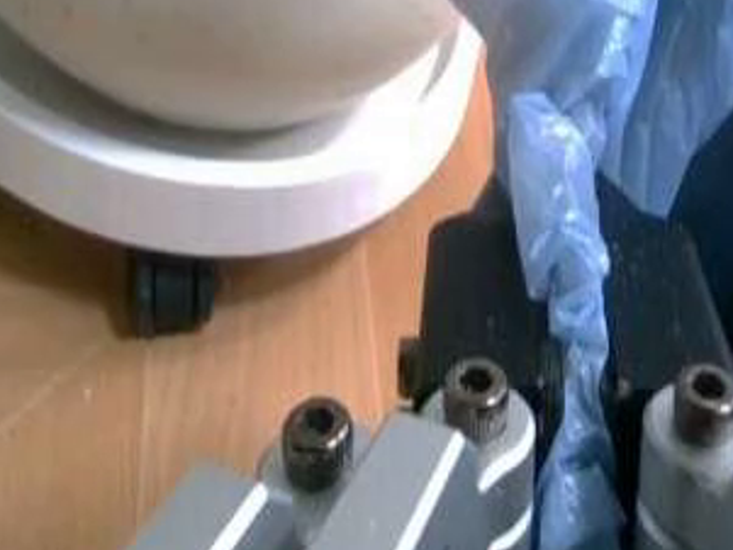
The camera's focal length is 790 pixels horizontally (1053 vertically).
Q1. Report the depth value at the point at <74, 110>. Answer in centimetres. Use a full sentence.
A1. The depth of the point at <74, 110> is 46.1 cm.

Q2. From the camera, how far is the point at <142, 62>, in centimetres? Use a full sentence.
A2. The depth at the point at <142, 62> is 41.8 cm.

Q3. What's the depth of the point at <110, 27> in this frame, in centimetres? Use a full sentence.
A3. From the look of it, the point at <110, 27> is 40.4 cm from the camera.

